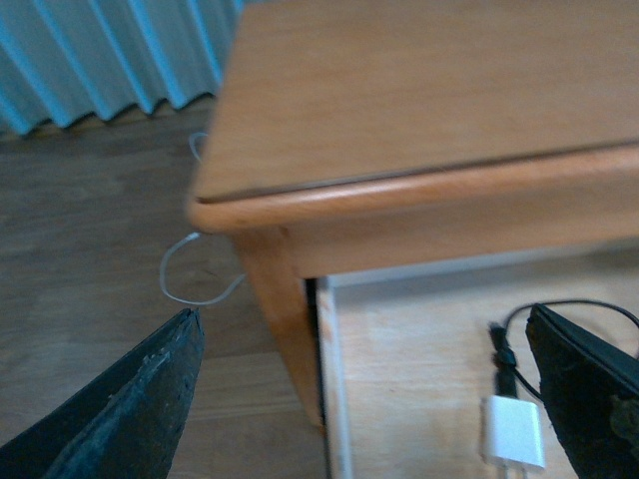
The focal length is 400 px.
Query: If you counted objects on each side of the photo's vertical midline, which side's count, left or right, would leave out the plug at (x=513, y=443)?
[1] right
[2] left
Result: [2]
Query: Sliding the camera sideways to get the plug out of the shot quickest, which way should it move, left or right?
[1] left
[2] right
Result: [1]
